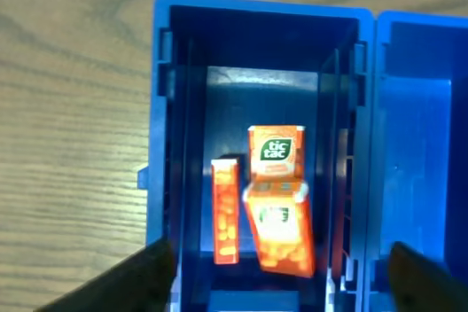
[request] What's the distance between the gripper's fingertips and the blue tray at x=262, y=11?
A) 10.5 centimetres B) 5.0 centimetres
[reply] A)
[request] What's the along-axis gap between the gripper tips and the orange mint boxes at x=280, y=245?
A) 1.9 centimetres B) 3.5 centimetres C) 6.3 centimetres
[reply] C)
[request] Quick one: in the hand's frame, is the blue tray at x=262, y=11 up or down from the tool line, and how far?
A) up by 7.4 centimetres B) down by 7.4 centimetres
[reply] A)
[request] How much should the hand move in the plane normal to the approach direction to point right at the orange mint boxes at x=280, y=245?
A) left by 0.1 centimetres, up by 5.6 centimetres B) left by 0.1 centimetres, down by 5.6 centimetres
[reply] B)
